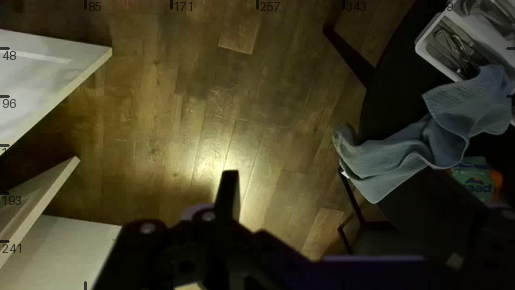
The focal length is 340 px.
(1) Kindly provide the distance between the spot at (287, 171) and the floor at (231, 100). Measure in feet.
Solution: approx. 1.5ft
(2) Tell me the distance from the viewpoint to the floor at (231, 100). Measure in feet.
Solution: approx. 4.8ft
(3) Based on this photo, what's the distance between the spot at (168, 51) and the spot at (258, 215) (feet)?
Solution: approx. 3.0ft
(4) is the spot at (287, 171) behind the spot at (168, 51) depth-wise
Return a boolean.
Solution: true
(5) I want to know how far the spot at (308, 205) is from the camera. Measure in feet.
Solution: approx. 5.9ft
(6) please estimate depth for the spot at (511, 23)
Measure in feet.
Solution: approx. 1.5ft
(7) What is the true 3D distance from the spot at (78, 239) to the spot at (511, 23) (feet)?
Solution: approx. 6.1ft
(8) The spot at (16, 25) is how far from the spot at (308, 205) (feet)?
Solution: approx. 4.8ft
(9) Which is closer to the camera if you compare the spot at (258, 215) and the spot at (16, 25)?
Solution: the spot at (16, 25)
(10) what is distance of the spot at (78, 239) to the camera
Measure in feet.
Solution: approx. 5.6ft
